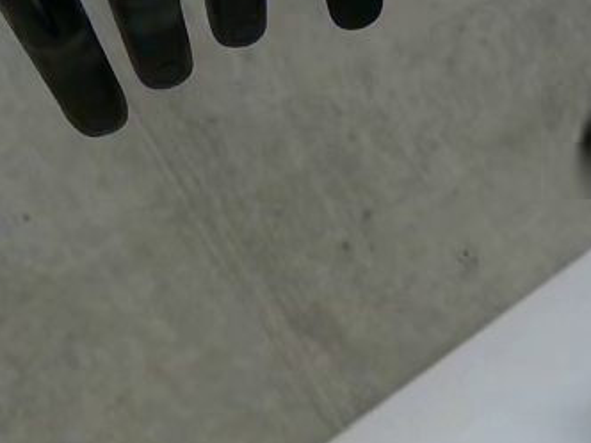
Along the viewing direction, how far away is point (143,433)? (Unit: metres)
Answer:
Roughly 0.620 m
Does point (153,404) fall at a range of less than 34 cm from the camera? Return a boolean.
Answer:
False
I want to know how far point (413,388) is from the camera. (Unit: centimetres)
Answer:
Roughly 66.6 cm
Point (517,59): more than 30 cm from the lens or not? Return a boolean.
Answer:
True
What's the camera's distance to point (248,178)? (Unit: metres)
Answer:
Roughly 0.677 m
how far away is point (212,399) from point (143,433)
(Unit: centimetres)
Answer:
Roughly 6.7 cm
